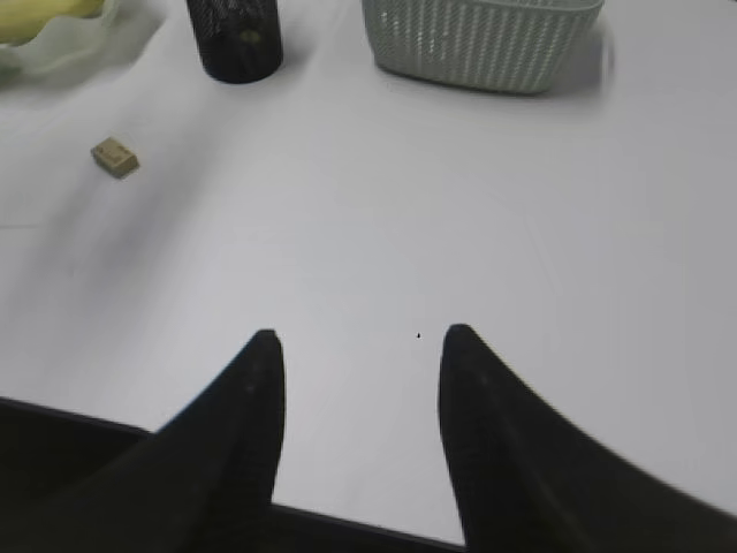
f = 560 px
Using the basket at (x=489, y=45) as the anchor, say whether the small olive-yellow eraser is right or left of it in the image.
left
When the basket at (x=489, y=45) is moved to the small olive-yellow eraser, is the motion up or down in the image?
down
Is the small olive-yellow eraser too big across to fit between gripper fingers set to 1 centimeter?
Yes.
